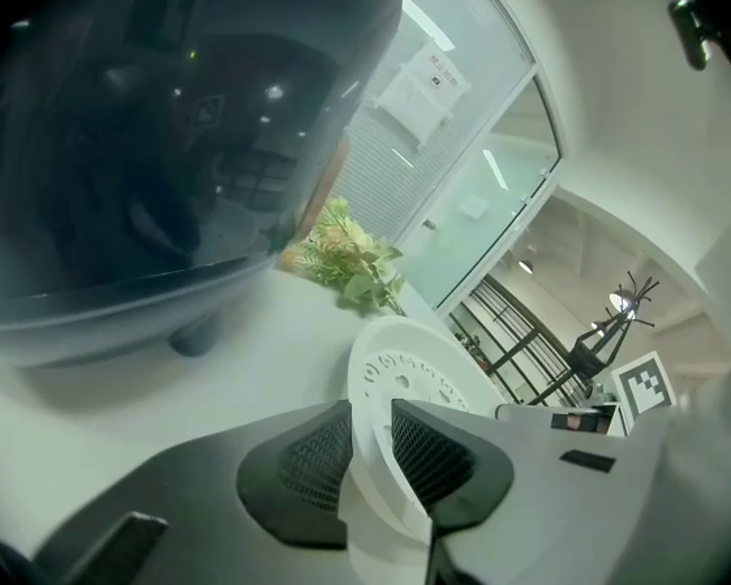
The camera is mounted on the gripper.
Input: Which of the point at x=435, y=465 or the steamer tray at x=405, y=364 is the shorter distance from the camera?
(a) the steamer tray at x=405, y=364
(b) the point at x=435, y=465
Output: b
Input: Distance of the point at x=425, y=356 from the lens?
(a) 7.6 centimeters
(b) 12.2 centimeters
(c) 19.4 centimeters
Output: c
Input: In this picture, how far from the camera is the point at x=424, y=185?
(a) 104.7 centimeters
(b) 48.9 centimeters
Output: a
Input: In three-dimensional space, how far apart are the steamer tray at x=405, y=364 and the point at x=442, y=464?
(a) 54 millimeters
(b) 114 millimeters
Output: b
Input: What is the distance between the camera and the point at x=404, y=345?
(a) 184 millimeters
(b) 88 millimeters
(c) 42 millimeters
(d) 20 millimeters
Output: a
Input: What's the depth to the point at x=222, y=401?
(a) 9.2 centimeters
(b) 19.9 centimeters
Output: a
